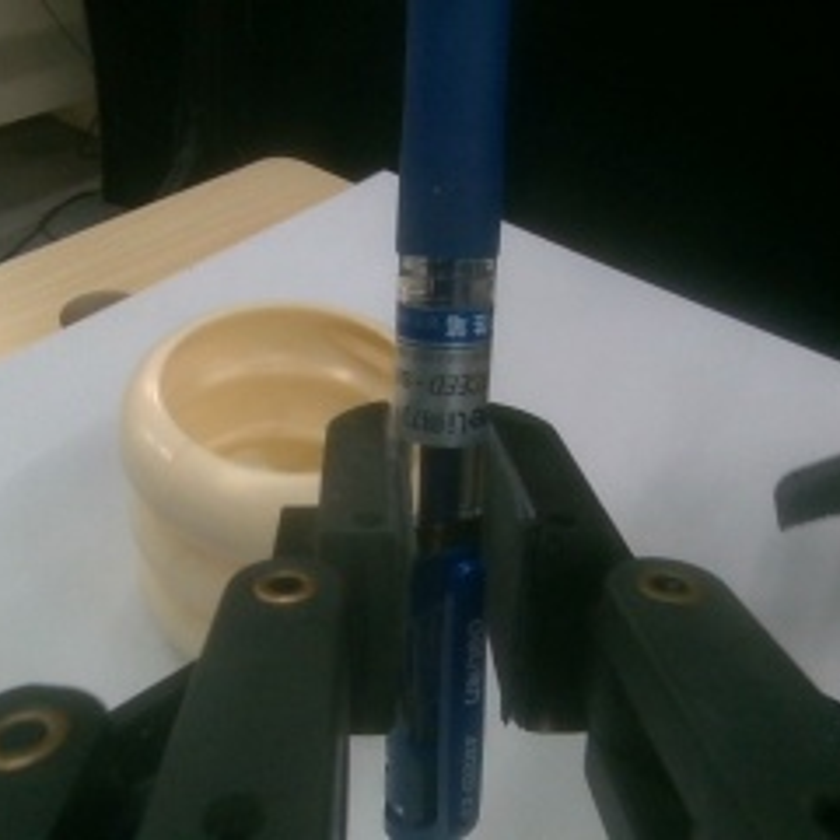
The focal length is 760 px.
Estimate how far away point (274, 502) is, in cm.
19.7
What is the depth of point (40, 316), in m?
0.425
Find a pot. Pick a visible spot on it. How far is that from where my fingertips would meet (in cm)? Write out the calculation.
Where the fingertips would meet: at (430, 463), depth ≈ 11.2 cm
Pot: at (239, 428), depth ≈ 27.4 cm
Forward = object depth - fingertip depth = 27.4 - 11.2 = 16.2 cm
Right of the fingertips ≈ -5.3 cm
Down from the fingertips ≈ -0.3 cm
Straight-line distance = sqrt(forward^2 + right^2 + down^2) = sqrt(16.2^2 + (-5.3)^2 + (-0.3)^2) = 17.0 cm
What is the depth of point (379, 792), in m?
0.236
